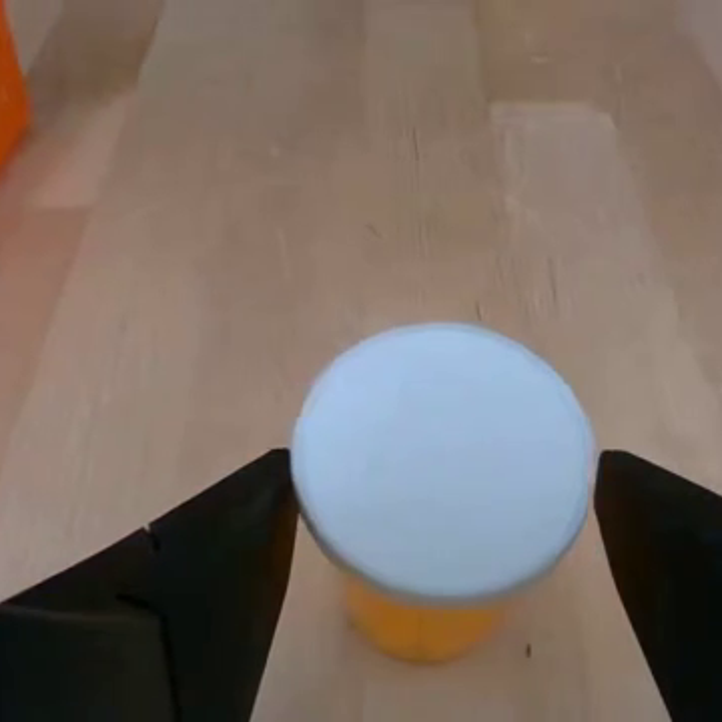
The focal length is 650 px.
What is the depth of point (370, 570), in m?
0.092
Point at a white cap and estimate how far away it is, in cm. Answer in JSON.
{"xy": [440, 440], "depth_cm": 10.0}
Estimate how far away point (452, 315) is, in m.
0.194
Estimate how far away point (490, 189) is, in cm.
22.4
